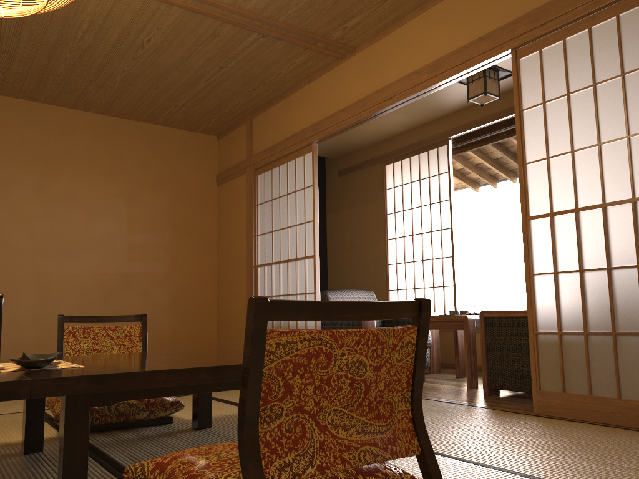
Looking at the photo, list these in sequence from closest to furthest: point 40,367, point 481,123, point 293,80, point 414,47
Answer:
1. point 40,367
2. point 414,47
3. point 293,80
4. point 481,123

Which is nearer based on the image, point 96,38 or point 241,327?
point 96,38

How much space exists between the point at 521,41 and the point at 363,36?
4.38 ft

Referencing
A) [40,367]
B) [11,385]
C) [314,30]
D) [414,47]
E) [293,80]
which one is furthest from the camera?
[293,80]

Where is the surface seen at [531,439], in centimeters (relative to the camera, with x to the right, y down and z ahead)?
(85, 76, 223)

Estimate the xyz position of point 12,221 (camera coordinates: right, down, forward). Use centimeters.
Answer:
(-268, -25, 482)

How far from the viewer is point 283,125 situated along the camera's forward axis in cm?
494

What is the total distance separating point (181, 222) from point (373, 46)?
278cm

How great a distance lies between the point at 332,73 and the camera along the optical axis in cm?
438

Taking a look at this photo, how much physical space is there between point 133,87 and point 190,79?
21.3 inches

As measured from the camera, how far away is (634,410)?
94.9 inches

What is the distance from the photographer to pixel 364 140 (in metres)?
6.31

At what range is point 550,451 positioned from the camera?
6.67ft

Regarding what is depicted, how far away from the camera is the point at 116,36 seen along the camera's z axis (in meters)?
3.90

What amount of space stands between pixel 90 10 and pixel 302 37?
1.42 meters

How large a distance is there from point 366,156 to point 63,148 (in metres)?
3.28

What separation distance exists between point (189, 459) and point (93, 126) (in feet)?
15.4

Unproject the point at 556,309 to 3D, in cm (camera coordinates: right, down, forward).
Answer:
(117, 29, 274)

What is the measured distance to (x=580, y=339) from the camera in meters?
4.74

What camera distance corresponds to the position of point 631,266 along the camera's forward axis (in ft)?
8.07

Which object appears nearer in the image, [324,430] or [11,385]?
[324,430]

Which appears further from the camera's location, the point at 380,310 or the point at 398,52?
the point at 398,52

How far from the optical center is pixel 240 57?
425 centimetres
